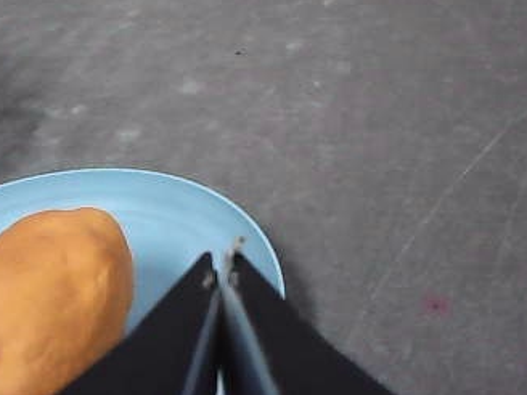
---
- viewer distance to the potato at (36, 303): 24.2 cm
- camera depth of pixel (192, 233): 33.7 cm
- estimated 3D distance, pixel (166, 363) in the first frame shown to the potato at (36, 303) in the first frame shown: 16.5 cm
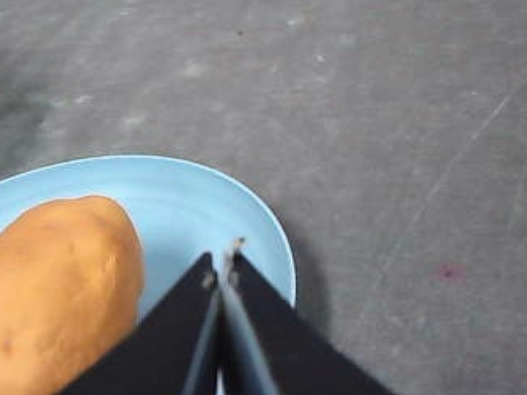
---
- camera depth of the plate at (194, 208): 33.8 cm
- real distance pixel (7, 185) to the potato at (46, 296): 13.2 cm
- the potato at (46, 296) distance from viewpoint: 24.1 cm
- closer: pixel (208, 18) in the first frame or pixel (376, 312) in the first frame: pixel (376, 312) in the first frame
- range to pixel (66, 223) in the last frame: 26.4 cm
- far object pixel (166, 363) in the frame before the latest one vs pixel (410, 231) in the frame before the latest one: pixel (410, 231) in the frame before the latest one
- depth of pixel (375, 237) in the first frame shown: 33.9 cm
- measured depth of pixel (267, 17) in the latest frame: 52.2 cm
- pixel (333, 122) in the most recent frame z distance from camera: 39.6 cm
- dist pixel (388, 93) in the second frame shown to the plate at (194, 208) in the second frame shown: 14.0 cm
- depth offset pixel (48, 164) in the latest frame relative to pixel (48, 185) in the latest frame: 5.4 cm
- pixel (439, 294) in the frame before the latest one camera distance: 30.6 cm
